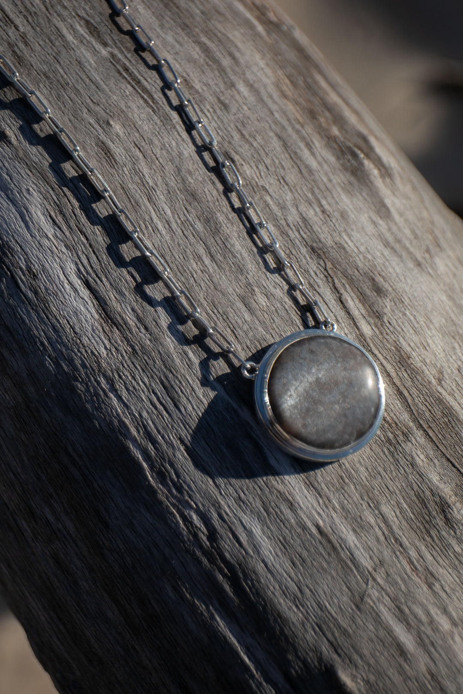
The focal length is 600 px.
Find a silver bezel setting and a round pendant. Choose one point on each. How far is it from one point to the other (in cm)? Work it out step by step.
Silver bezel setting: at (275, 425), depth ≈ 8.7 cm
Round pendant: at (319, 396), depth ≈ 9.3 cm
Gap in the image plane ≈ 0.8 cm
Depth gap = 9.3 − 8.7 = 0.6 cm
Distance = √(gap in the image plane² + depth gap²) = √(0.8² + 0.6²) = 1.0 cm
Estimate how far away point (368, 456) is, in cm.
9.0
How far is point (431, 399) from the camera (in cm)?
9.6
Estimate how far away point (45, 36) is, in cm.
10.0
